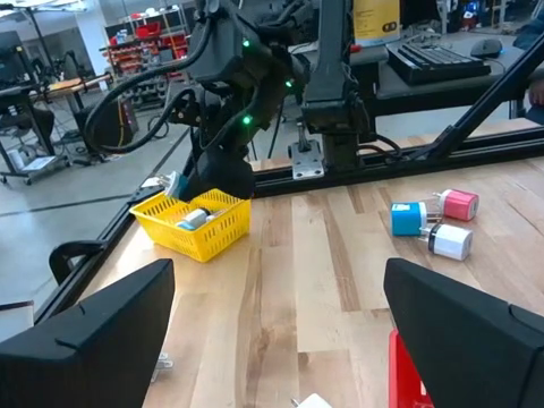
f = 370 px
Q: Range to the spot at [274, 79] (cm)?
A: 39.7 centimetres.
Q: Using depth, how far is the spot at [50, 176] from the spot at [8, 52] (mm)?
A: 1309 millimetres.
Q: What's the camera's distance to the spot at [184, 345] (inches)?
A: 13.5 inches.
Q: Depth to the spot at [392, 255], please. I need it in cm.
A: 41.3 centimetres.
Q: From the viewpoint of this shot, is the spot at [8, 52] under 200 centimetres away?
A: No.
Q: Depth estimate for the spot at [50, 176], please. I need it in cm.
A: 398.3 centimetres.
